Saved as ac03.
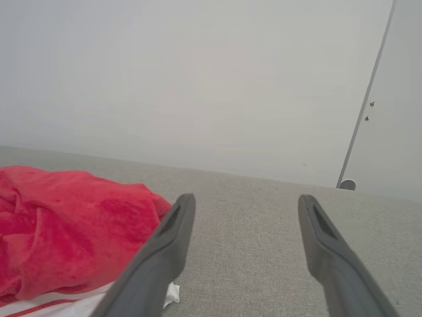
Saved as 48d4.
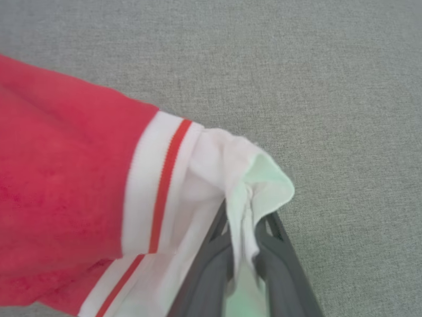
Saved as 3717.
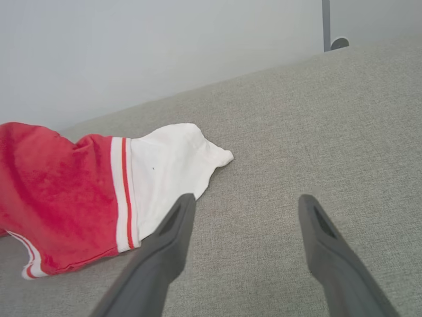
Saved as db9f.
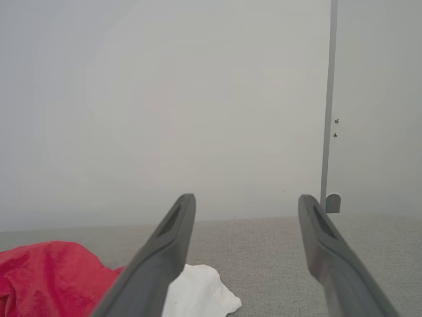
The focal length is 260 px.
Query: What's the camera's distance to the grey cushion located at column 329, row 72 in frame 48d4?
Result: 8.1 inches
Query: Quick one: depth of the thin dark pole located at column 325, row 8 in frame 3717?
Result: 20.4 inches
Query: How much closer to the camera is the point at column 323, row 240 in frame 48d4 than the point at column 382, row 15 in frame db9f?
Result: 14.3 inches
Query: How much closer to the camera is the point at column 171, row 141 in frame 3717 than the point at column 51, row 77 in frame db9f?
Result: 12.7 inches
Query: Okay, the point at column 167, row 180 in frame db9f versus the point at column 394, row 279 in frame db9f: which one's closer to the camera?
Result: the point at column 394, row 279 in frame db9f
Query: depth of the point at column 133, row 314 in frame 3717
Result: 2.6 inches
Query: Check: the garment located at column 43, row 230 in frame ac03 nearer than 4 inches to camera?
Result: no
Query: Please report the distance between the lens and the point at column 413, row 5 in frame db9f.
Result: 19.7 inches
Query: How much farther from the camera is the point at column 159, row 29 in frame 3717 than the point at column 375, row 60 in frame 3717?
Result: 8.7 inches
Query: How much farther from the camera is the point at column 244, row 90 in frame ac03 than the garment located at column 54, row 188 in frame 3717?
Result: 13.5 inches
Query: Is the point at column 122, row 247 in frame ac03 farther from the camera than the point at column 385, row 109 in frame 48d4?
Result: yes
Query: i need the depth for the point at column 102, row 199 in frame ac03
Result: 9.1 inches
